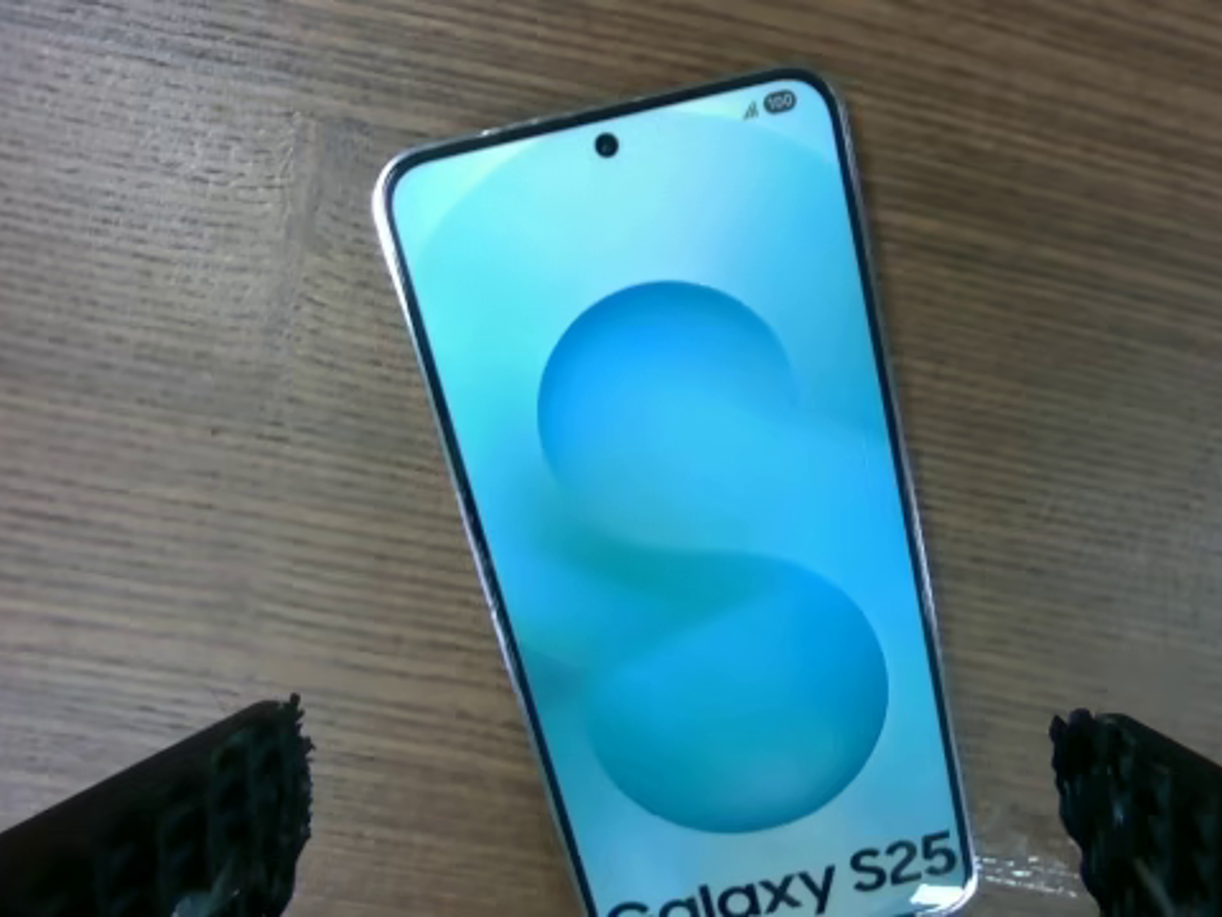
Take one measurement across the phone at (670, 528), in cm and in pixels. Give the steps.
Real size: about 7.2 cm
Edge pixels: (479, 567), (908, 481)
Size in the image = sqrt((908 - 479)^2 + (567 - 481)^2) = 438 px
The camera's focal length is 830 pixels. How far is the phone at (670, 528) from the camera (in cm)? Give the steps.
Depth = focal length * real size / size in the image = 830 * 7.2 / 438 = 13.6 cm
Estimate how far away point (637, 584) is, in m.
0.135
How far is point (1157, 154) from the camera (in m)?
0.133
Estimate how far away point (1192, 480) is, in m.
0.144
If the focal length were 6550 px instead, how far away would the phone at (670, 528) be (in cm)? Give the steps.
Depth = focal length * real size / size in the image = 6550 * 7.2 / 438 = 107.7 cm
